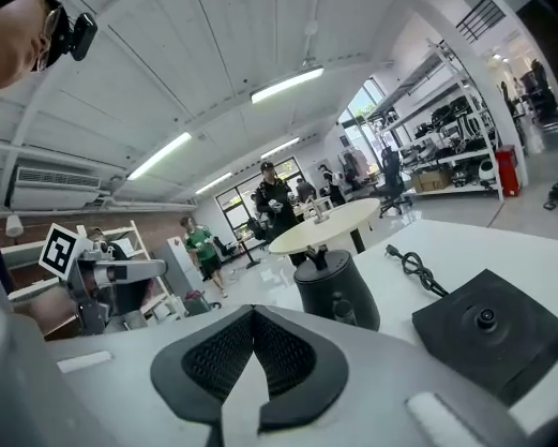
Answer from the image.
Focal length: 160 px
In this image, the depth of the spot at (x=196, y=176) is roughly 398 centimeters.
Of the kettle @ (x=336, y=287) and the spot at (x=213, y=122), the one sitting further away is the spot at (x=213, y=122).
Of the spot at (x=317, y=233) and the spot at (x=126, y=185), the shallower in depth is the spot at (x=317, y=233).
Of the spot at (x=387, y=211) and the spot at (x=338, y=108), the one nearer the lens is the spot at (x=387, y=211).
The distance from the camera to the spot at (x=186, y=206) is 449 centimeters.
